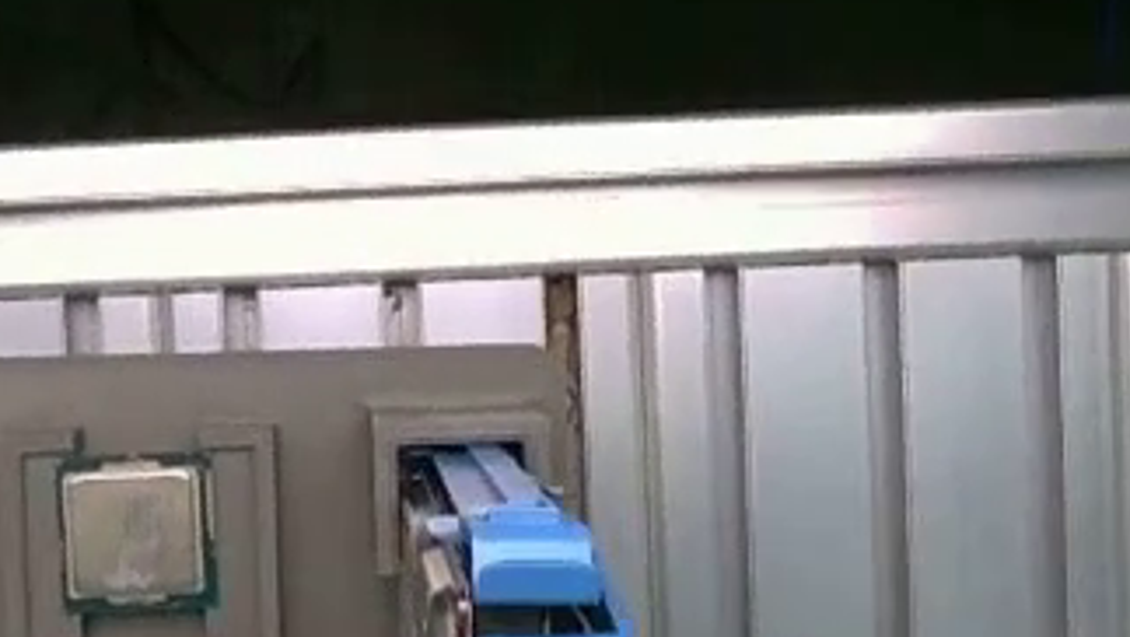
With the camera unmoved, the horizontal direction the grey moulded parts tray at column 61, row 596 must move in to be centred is right.
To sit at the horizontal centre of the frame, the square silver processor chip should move right.
